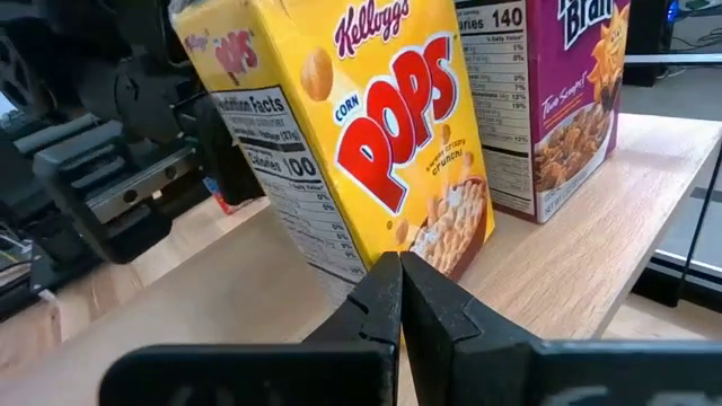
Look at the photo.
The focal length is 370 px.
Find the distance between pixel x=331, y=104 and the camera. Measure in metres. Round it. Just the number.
0.09
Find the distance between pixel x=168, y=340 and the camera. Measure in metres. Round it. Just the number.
0.17
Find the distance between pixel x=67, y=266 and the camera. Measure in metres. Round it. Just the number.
0.52
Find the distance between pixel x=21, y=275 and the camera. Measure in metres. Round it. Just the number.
0.54
